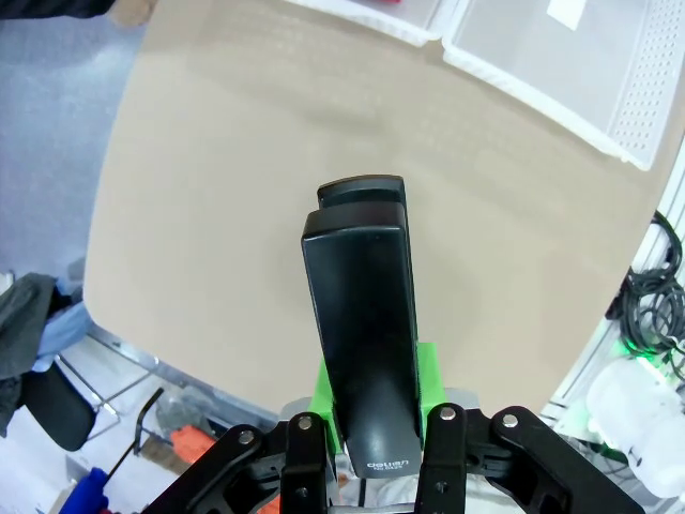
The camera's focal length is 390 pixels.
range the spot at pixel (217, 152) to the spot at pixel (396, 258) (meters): 0.317
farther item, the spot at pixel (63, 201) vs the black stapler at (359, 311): spot at pixel (63, 201)
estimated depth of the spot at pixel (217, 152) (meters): 0.362
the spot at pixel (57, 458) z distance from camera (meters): 2.020
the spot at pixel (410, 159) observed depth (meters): 0.350
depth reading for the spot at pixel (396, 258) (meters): 0.098
